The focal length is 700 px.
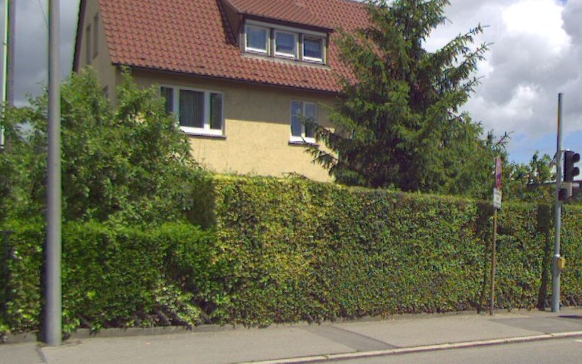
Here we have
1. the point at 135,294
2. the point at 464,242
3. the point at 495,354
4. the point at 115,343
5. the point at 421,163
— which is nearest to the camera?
the point at 495,354

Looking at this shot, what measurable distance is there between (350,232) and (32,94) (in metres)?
5.08

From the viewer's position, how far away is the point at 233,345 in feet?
29.6

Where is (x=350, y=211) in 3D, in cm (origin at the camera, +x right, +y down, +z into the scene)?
(100, 47, 1146)

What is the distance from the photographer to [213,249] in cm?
1055

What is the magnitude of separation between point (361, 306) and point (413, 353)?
2895mm

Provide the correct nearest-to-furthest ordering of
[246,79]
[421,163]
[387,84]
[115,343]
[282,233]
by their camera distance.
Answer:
[115,343], [282,233], [421,163], [387,84], [246,79]

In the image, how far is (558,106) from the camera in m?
13.3

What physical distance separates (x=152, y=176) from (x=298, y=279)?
264 cm

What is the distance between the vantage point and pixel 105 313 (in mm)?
9946

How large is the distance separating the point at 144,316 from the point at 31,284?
150 centimetres

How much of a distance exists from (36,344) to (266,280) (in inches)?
130

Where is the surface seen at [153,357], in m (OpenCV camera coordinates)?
(-1.57, 1.98, 8.43)

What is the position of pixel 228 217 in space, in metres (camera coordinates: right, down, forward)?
(-0.90, 0.51, 10.71)

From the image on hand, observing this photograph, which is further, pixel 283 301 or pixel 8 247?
pixel 283 301

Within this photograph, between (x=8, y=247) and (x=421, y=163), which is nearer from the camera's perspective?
(x=8, y=247)

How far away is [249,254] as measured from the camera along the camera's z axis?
35.3ft

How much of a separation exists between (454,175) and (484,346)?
632 centimetres

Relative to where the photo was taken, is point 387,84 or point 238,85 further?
point 238,85

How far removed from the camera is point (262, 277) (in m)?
10.8

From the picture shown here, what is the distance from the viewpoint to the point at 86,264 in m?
9.81

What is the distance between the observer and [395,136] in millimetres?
16501

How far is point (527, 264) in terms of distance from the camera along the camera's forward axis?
1330 centimetres
